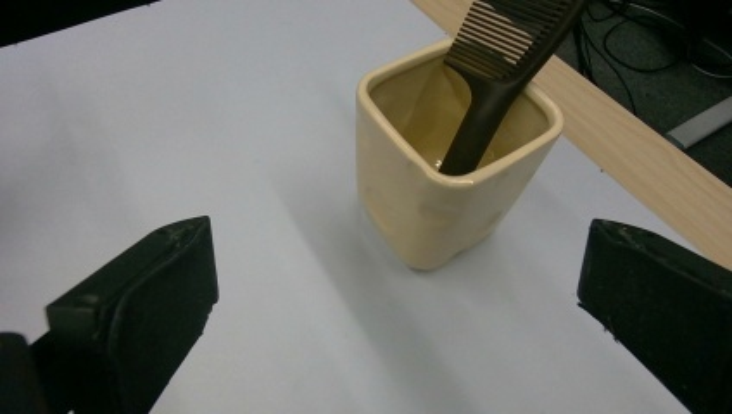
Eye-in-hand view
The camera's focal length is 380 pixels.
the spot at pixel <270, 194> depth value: 28.3 cm
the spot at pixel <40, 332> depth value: 23.2 cm
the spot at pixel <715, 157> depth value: 111.7 cm
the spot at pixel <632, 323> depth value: 7.5 cm
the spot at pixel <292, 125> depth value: 31.8 cm
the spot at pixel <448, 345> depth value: 22.8 cm
